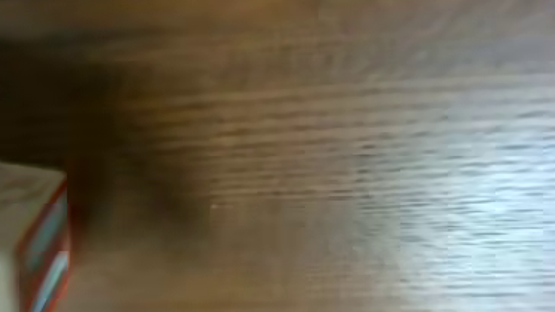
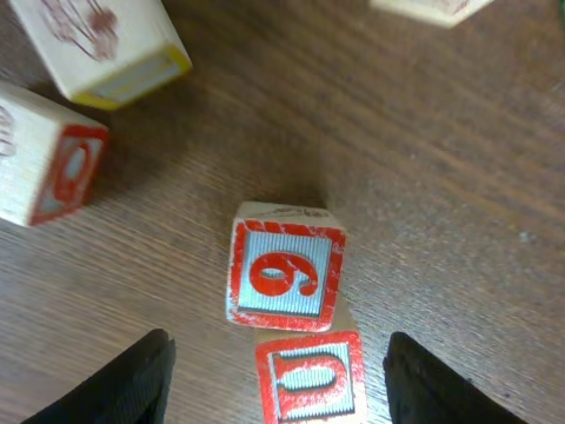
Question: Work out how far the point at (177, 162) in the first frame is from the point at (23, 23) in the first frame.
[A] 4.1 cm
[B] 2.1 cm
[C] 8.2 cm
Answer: A

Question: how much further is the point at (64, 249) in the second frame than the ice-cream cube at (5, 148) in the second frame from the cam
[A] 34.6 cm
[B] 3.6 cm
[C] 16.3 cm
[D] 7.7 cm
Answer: B

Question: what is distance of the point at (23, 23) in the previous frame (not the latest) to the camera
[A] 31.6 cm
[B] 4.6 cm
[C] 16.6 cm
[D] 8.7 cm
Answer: D

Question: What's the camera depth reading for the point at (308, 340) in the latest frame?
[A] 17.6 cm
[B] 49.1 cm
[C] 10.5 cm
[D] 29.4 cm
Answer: C

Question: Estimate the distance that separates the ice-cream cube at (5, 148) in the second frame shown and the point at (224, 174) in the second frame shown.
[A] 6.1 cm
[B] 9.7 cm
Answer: A

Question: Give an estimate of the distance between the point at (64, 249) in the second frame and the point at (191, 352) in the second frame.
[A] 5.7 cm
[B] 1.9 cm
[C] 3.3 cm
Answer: A

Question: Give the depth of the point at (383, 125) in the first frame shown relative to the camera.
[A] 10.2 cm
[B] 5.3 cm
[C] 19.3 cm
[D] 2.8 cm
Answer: A

